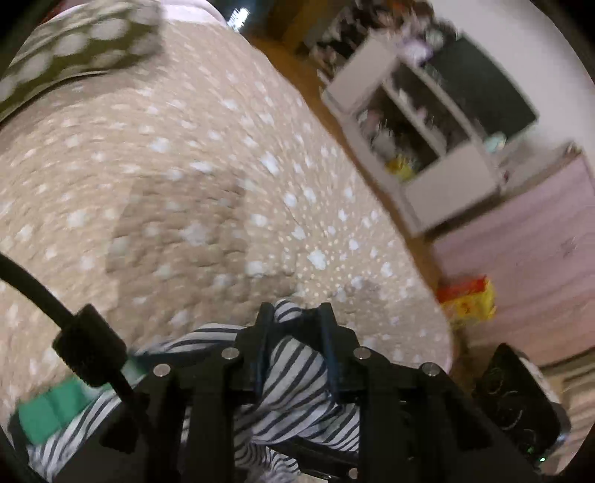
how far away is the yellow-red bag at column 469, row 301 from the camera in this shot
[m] 0.965 m
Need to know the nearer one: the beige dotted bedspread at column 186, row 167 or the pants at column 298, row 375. the pants
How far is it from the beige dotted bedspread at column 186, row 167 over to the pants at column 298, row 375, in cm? 16.5 cm
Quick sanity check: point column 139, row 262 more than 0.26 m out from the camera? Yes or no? no
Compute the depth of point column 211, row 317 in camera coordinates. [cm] 13.3 cm
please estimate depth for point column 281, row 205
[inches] 7.3 in
